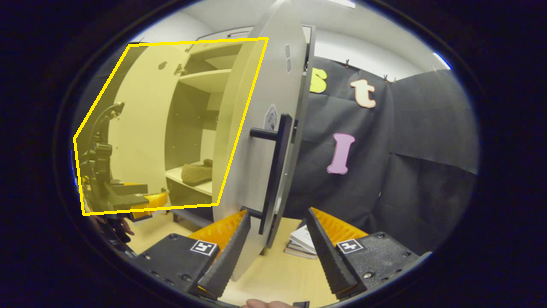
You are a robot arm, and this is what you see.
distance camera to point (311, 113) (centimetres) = 78.3
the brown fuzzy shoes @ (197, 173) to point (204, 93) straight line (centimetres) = 49.7
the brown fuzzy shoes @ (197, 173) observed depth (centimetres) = 41.3
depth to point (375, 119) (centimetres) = 68.6
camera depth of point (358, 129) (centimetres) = 73.8
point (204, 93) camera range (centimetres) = 59.0
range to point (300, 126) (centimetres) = 29.5
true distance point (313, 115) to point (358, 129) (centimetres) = 31.1
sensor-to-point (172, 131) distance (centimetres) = 45.1
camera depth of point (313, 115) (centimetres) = 78.3
